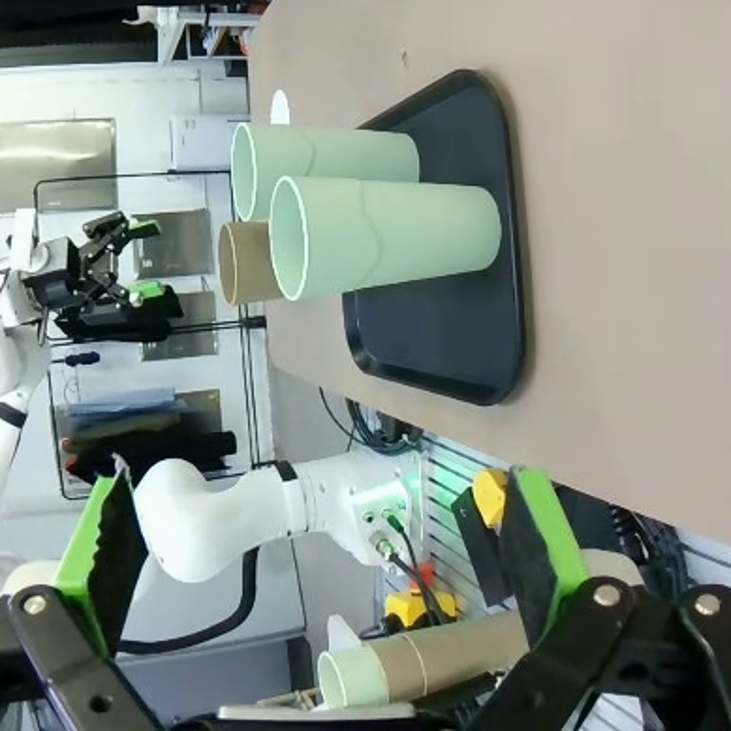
Please estimate the real-world length of the mint cup seen at (x=342, y=233), taking its longest visible dimension. [cm] Number only.
17.1

Determine the physical width of the mint cup seen at (x=342, y=233). [cm] Number only.
7.1

Which object has the greater depth, the mint cup seen at (x=342, y=233) or the tan cup seen at (x=247, y=265)?
tan cup

